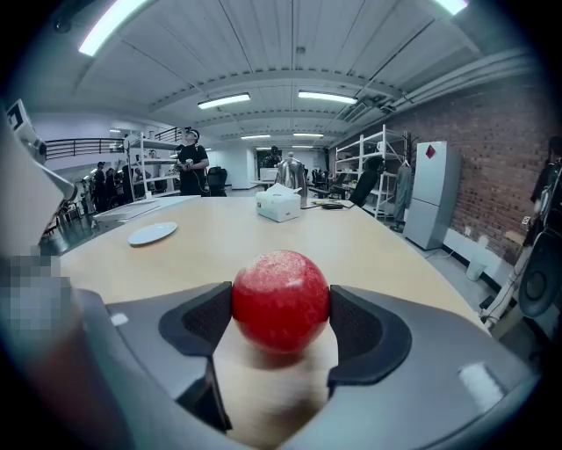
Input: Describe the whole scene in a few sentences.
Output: A gripper holds a shiny red apple above a light wooden table, with a plate and a tissue box further back. Behind the table is a large workspace with shelving, a tall pale fridge, a brick wall on the right and long ceiling lights. A person in dark clothing stands beyond the table on the left.
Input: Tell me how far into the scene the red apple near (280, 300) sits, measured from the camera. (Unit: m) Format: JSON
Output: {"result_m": 0.06}
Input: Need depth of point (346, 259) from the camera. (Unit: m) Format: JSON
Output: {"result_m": 0.22}
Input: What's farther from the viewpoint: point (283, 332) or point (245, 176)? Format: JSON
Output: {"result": "point (245, 176)"}
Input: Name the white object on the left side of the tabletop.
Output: It is a white plate.
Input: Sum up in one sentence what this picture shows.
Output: A fisheye view shows a gripper grasping a red apple over a wooden table in a large indoor workspace.
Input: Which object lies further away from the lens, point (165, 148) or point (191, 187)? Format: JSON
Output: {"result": "point (165, 148)"}
